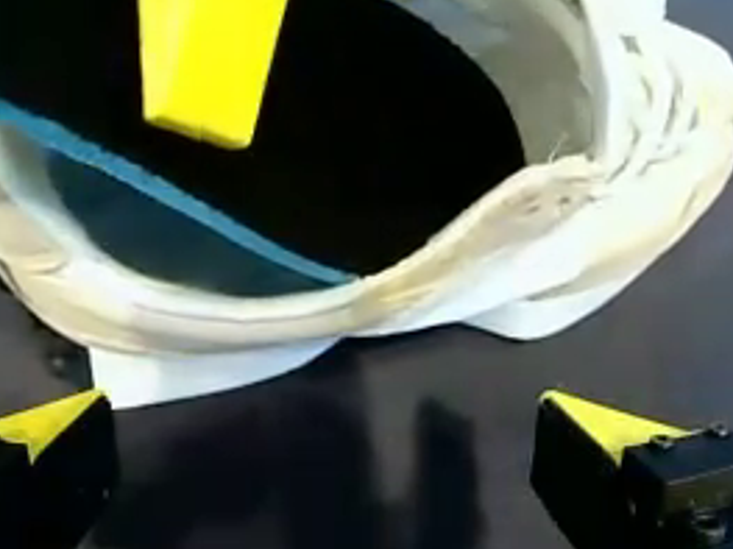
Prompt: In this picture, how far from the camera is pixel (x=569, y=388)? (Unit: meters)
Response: 0.216 meters

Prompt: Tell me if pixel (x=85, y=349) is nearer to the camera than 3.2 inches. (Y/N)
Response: N

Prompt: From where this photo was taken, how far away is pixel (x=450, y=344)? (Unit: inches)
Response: 8.5 inches

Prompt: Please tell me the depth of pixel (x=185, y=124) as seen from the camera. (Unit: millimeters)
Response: 77 millimeters

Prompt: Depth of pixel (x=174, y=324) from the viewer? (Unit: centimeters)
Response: 12.1 centimeters

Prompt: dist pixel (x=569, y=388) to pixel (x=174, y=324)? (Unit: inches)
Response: 6.1 inches

